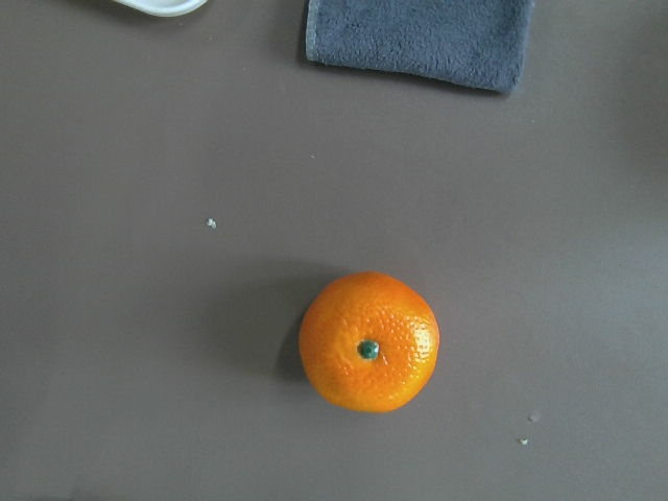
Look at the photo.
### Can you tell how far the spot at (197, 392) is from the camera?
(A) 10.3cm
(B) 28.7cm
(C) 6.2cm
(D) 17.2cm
(B) 28.7cm

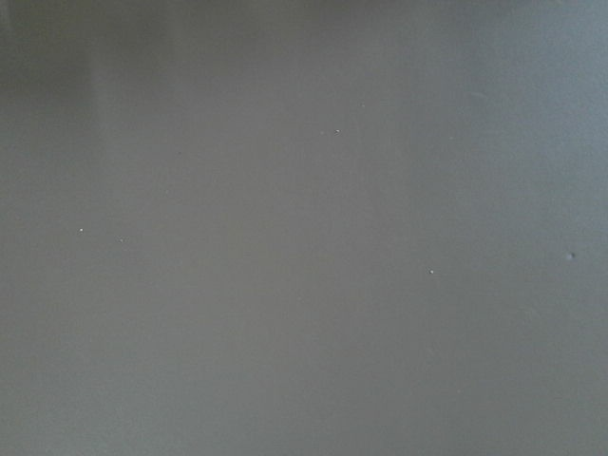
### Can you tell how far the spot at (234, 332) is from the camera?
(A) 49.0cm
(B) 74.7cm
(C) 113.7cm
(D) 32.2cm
(D) 32.2cm

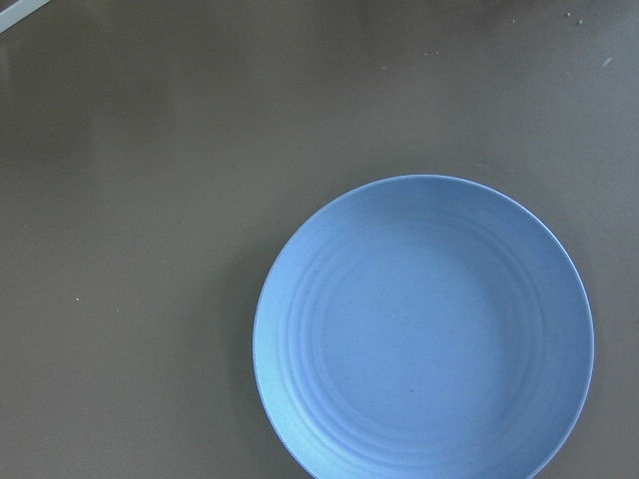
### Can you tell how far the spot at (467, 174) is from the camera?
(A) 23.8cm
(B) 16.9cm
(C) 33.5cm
(C) 33.5cm

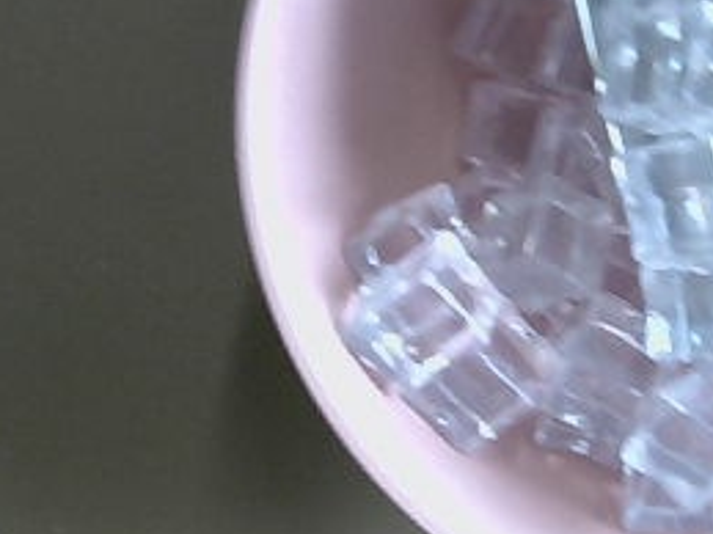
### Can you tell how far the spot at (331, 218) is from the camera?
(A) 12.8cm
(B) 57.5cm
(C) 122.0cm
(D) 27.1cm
(D) 27.1cm

